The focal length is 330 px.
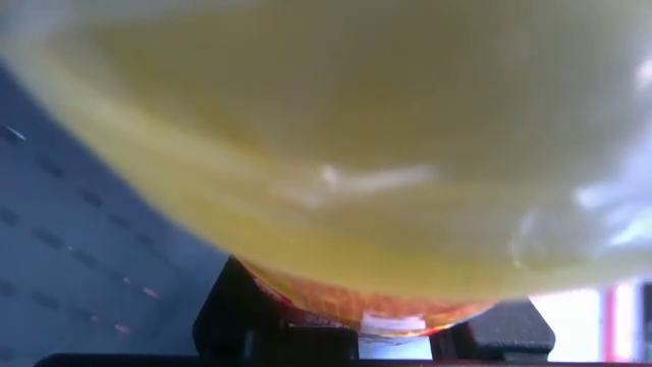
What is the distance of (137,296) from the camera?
0.215 m

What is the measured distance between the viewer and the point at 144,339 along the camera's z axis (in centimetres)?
22.8
